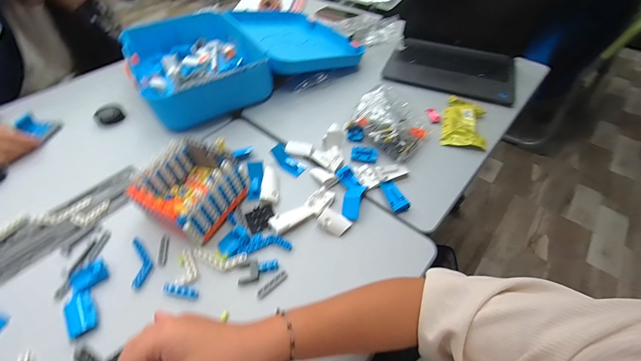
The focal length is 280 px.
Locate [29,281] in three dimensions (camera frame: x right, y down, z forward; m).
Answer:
(-0.407, 0.141, 0.395)

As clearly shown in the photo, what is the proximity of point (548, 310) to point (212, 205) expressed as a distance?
0.405m

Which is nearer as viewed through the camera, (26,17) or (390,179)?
(390,179)

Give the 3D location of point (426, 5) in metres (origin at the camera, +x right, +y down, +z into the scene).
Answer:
(0.479, -0.791, 1.274)

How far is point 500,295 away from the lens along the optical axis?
0.889 feet

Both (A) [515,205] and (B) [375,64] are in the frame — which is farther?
(A) [515,205]

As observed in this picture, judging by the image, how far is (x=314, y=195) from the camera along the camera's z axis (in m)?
0.485

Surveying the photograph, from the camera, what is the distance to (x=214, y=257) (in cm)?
41.8

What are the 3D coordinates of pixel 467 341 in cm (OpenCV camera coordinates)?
(13.9, 15.3, 26.7)

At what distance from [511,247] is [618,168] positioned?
0.743m

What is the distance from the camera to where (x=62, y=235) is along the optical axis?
0.451 m

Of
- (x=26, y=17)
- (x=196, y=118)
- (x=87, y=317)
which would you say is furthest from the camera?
(x=26, y=17)

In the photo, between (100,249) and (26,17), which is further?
(26,17)

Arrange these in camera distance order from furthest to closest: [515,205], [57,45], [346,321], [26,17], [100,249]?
[515,205]
[57,45]
[26,17]
[100,249]
[346,321]

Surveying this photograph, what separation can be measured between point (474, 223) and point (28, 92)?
60.39 inches

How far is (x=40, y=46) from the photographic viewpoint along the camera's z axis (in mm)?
776

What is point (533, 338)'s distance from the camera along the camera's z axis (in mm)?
223

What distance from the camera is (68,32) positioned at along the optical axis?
867mm

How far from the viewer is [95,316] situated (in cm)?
37.2

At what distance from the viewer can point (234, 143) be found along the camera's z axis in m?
0.611

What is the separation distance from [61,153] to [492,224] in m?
1.370

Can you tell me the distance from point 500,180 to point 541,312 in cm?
121.7

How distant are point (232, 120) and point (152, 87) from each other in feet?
0.773
